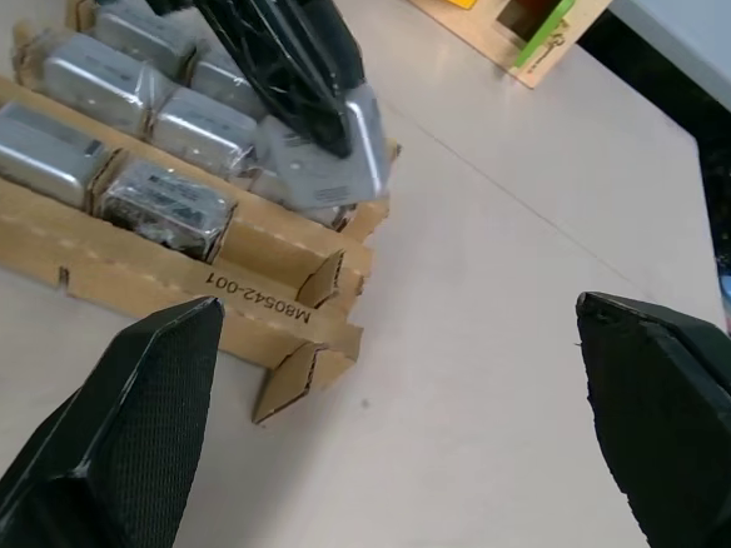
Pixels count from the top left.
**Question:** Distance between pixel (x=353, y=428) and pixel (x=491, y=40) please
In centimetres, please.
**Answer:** 42.7 centimeters

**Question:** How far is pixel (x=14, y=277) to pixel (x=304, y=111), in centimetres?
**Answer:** 13.9 centimeters

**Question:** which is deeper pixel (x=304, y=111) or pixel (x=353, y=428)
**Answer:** Pixel (x=353, y=428)

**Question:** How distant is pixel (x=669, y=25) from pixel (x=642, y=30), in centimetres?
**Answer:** 3.3 centimeters

